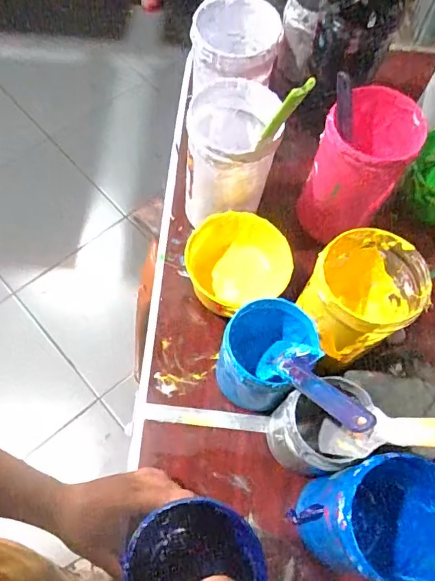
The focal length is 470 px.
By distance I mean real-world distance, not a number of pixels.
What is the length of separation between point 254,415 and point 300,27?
516mm

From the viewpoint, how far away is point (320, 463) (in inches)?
15.76

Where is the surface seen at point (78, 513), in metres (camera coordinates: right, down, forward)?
(-0.118, 0.189, 0.370)

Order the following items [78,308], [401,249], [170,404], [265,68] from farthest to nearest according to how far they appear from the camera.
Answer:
[78,308] > [265,68] > [170,404] > [401,249]

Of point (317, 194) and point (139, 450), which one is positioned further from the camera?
point (317, 194)

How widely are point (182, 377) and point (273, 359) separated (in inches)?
4.27

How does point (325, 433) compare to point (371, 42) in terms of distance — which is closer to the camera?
point (325, 433)

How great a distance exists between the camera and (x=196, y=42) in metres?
0.559

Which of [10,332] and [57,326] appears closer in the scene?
[10,332]

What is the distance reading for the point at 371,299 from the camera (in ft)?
1.679

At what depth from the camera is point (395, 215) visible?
0.623 meters

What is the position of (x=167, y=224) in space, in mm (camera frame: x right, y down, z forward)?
(-66, -83, 614)

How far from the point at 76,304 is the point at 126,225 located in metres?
0.380

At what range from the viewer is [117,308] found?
1.665 meters

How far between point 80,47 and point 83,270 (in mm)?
800

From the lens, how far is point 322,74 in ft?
2.017

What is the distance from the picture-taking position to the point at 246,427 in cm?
49.2

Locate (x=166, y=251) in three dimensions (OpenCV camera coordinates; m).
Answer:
(-0.065, -0.047, 0.590)

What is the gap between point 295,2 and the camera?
0.675m

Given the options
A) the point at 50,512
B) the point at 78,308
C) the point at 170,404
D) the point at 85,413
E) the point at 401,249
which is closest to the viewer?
the point at 50,512

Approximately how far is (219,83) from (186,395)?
1.071ft

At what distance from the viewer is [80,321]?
66.80 inches

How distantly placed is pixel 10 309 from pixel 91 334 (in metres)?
0.463
